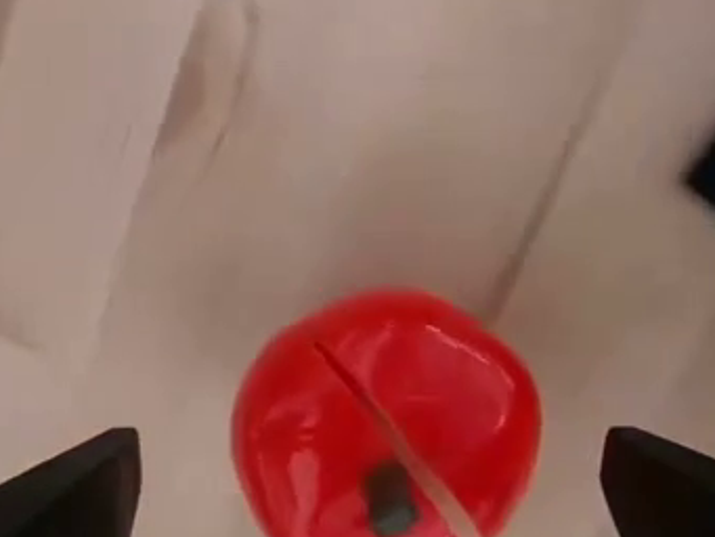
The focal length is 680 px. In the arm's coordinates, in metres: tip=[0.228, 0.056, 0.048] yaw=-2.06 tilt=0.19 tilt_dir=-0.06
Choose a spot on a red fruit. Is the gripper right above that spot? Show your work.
Red fruit: pixel (386, 405)
Where the gripper would land: (382, 428)
Error right in the picture ≈ 0.000 m
Error up in the picture ≈ 0.004 m
Picture right, in the arm's axes = (cos(yaw), sin(yaw)) = (cos(-2.06), sin(-2.06)) = (-0.470, -0.883)
Picture up, in the arm's axes = (-sin(yaw), cos(yaw)) = (0.883, -0.470)
Move = error right * picture right + error up * picture up = 0.000 * (-0.470, -0.883) + 0.004 * (0.883, -0.470) = (0.004, -0.002) m
Target = tip + move = (0.228, 0.056) + (0.004, -0.002) = (0.232, 0.054) m
Distance to move = sqrt(0.004^2 + (-0.002)^2) = 0.004 m
Lined up (within 0.02 m)? 0.004 < 0.02, so yes
